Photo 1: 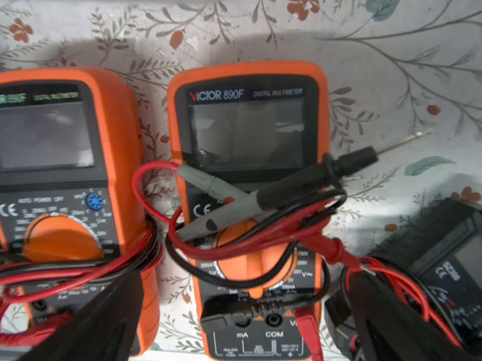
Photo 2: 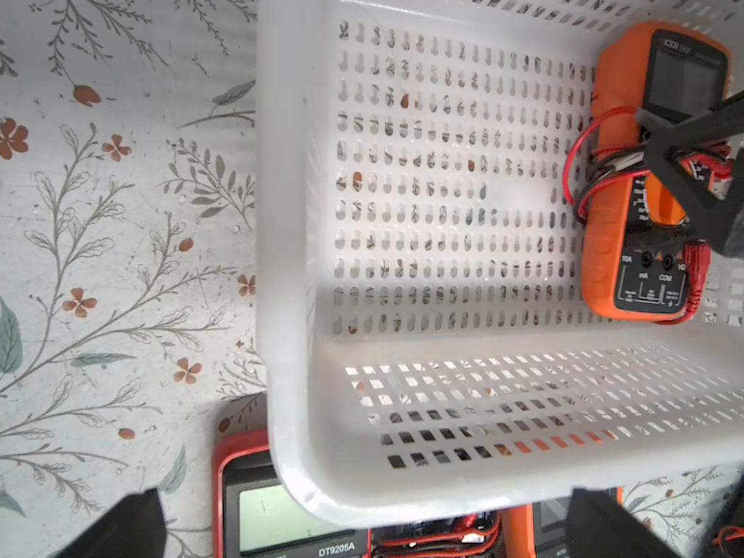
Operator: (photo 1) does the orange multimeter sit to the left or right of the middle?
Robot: left
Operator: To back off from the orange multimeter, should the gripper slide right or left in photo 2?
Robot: left
